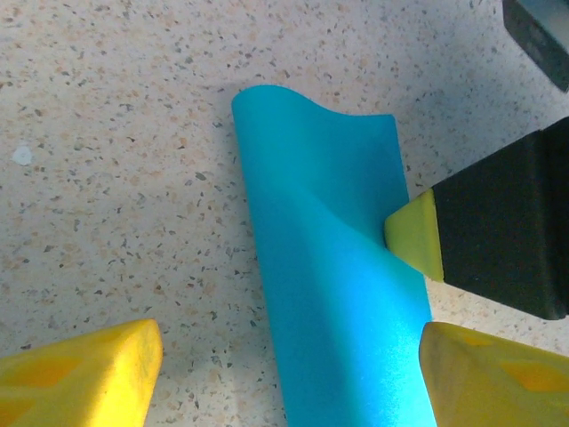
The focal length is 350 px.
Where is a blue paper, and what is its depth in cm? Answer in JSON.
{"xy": [348, 304], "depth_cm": 15.1}
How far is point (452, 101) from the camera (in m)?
0.193
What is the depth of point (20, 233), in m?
0.137
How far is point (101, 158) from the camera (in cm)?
14.9
